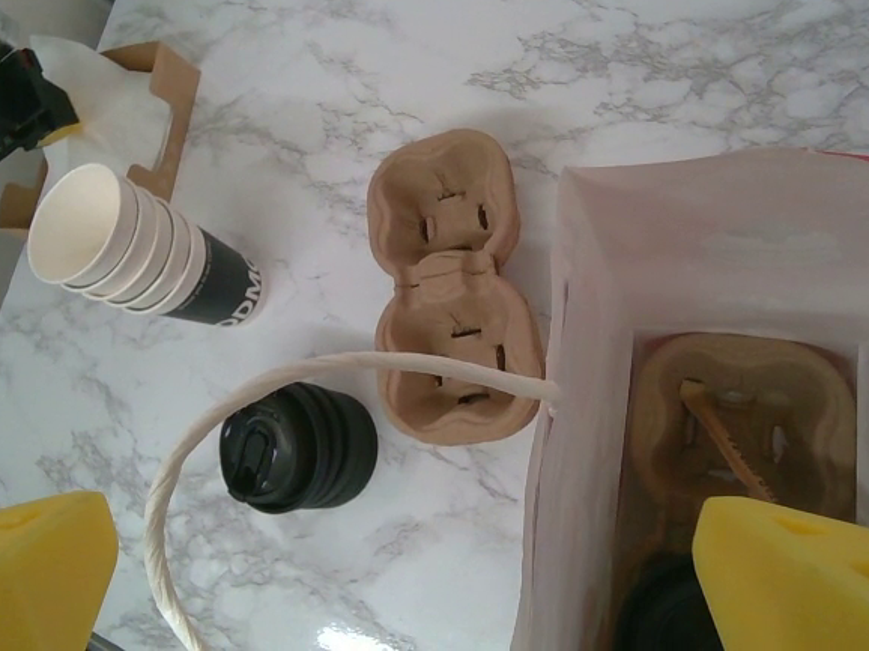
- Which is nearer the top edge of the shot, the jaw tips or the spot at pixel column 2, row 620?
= the jaw tips
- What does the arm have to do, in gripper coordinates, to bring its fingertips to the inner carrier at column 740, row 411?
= 20.0 cm to the right / 13.8 cm down / 22.3 cm forward
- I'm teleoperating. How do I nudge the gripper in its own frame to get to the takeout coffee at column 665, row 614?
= 10.2 cm to the right / 13.8 cm down / 8.9 cm forward
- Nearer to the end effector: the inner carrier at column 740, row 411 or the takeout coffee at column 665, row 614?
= takeout coffee
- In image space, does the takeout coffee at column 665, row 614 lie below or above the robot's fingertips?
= below
